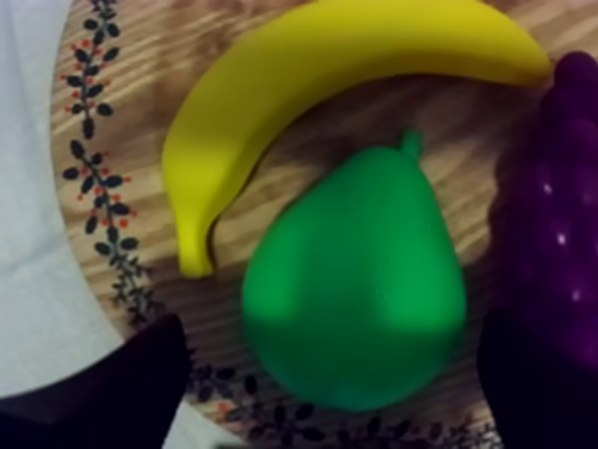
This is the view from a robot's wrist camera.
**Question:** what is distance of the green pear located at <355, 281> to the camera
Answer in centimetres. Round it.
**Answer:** approximately 11 cm

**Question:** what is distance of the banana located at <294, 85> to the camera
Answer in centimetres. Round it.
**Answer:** approximately 14 cm

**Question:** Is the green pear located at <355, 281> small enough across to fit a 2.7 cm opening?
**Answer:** no

